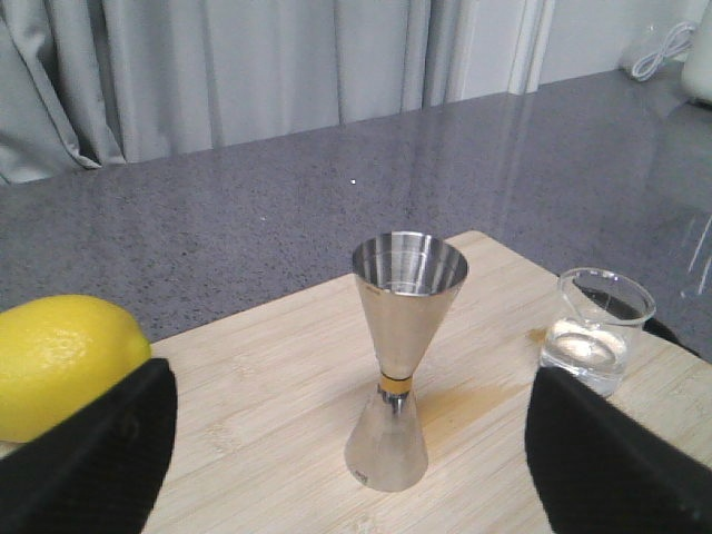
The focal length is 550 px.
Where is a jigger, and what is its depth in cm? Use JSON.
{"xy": [412, 275], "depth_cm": 23.5}
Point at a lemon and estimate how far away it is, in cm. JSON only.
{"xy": [68, 345], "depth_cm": 24.7}
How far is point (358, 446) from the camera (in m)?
0.274
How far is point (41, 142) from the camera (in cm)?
54.3
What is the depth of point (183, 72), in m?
0.623
